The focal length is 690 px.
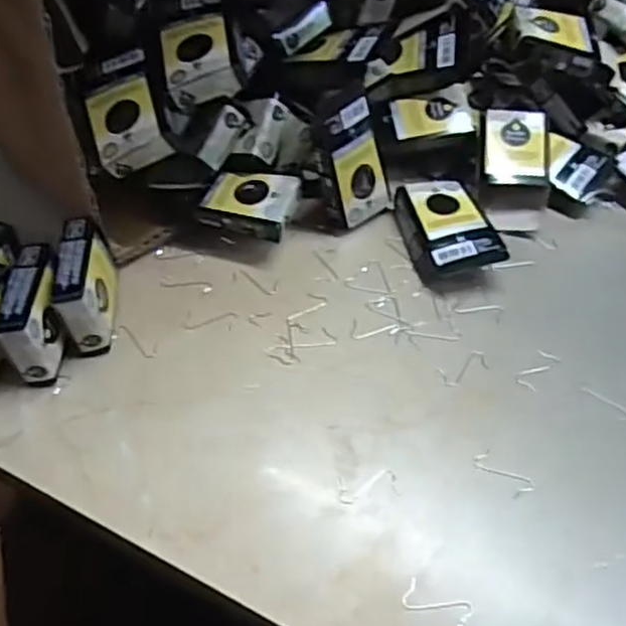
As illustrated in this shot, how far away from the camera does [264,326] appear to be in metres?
0.475

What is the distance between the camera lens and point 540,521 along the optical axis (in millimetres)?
385

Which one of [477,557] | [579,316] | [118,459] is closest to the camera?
[477,557]

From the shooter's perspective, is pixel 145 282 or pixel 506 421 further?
pixel 145 282

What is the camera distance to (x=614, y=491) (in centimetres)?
39.9

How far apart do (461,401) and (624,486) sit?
0.355 feet

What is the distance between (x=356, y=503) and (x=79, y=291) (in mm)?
209

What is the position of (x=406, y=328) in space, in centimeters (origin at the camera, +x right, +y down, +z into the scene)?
(6.4, 1.1, 47.3)

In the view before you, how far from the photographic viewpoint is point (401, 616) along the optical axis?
346mm

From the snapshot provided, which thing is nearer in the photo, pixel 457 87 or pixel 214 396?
pixel 214 396

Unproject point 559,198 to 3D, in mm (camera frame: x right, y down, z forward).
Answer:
(197, -91, 553)

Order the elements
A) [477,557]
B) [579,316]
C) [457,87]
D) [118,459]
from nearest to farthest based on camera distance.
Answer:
[477,557] < [118,459] < [579,316] < [457,87]

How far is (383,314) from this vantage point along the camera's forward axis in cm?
48.3

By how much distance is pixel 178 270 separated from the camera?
51.0 centimetres

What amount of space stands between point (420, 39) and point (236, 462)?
37.6cm

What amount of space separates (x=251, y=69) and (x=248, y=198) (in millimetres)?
98

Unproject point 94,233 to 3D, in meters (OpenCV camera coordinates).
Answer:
(-0.142, -0.051, 0.454)

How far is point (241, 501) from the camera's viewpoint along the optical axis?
0.392 meters

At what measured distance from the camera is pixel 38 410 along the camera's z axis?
428mm

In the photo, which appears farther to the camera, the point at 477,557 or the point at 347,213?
the point at 347,213

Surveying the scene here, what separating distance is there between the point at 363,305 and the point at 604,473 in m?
0.192

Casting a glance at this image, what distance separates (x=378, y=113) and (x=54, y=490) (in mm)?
377

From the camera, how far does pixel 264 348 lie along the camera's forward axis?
1.521 ft
